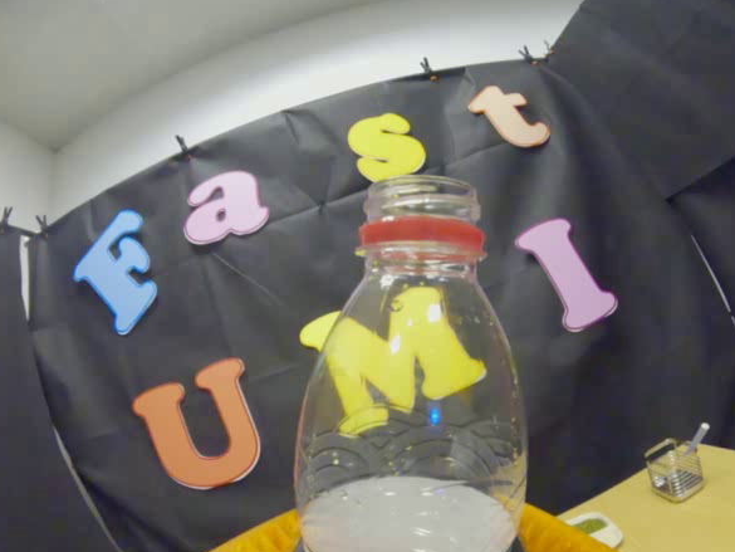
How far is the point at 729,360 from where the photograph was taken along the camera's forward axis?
0.747m

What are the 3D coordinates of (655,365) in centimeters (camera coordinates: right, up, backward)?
(67.5, -21.3, -77.5)

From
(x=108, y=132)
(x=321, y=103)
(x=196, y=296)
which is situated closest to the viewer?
(x=196, y=296)

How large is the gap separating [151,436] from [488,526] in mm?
977

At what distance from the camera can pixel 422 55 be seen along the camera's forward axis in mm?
1346

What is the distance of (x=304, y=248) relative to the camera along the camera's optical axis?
98.5 cm

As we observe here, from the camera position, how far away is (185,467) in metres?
0.773

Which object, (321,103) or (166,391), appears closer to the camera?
(166,391)

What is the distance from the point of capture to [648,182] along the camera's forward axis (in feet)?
3.190

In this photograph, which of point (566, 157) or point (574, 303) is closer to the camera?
point (574, 303)

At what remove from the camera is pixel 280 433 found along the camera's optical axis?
2.599ft

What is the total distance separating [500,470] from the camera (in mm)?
84

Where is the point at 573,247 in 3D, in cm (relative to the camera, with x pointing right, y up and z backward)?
(49.6, 9.7, -91.8)

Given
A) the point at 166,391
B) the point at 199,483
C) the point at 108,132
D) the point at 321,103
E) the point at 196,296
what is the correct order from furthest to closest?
the point at 108,132
the point at 321,103
the point at 196,296
the point at 166,391
the point at 199,483

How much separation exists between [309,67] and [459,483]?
64.43 inches

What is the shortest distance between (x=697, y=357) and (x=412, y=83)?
49.26 inches

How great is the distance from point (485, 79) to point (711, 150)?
0.768 meters

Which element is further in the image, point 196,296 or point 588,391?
point 196,296

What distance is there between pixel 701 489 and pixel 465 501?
2.394 feet

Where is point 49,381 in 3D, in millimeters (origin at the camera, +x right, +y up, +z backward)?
(-867, -270, -828)

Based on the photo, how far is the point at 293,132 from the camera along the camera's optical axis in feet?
3.821

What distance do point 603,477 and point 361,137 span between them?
3.857ft

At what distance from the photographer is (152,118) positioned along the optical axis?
1.359 meters
